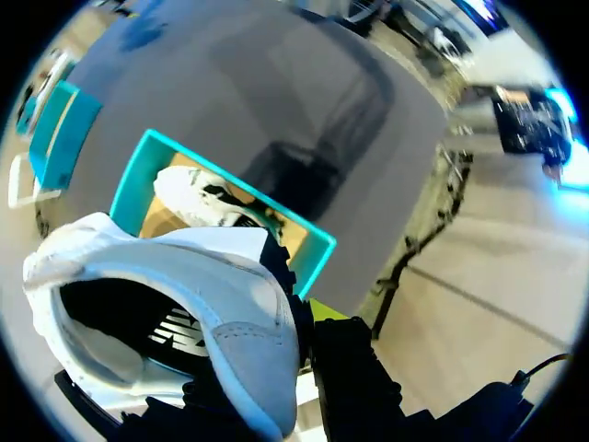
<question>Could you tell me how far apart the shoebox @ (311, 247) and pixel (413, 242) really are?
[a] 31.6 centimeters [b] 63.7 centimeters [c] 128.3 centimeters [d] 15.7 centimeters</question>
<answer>[c]</answer>
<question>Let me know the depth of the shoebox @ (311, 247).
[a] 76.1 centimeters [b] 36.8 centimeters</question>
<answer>[b]</answer>
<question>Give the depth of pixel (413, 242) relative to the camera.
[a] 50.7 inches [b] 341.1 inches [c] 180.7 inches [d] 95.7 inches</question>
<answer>[a]</answer>
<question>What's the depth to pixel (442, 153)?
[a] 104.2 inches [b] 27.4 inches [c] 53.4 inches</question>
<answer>[c]</answer>
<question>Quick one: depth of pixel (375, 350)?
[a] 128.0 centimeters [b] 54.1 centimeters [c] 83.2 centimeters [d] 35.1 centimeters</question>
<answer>[a]</answer>
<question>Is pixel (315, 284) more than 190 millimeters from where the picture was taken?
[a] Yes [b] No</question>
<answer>[a]</answer>
